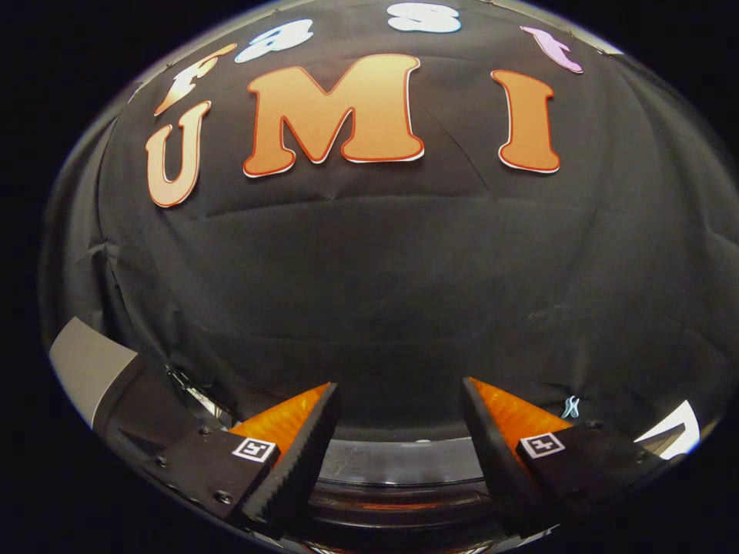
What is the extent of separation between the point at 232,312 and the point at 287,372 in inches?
10.76

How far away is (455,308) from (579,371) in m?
0.753

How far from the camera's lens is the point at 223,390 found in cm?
84.8

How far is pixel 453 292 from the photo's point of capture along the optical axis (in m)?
0.535

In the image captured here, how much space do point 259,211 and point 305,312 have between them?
0.951 feet

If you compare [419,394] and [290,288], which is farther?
[419,394]

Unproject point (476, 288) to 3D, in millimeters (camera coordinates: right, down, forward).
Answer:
(241, 31, 529)

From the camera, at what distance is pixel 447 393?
0.699 meters

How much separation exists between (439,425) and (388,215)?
3.037ft

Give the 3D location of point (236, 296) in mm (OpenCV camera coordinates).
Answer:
(-355, 57, 589)

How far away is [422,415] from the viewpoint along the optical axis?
767mm

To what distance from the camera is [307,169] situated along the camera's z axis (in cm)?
44.3

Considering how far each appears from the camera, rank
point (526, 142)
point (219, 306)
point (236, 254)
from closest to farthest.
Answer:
point (526, 142)
point (236, 254)
point (219, 306)

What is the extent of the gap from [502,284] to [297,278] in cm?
47.2

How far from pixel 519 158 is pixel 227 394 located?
4.578 feet

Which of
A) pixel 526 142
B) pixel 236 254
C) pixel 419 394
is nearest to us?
pixel 526 142

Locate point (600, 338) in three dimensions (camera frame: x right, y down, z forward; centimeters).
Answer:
(85.2, 26.8, 58.7)

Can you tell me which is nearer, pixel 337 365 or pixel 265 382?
pixel 337 365

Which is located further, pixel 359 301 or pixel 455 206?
pixel 359 301

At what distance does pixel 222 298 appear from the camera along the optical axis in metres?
0.599

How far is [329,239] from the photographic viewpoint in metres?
0.502

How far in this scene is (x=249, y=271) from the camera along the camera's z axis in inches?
21.71

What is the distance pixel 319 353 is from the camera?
25.32 inches
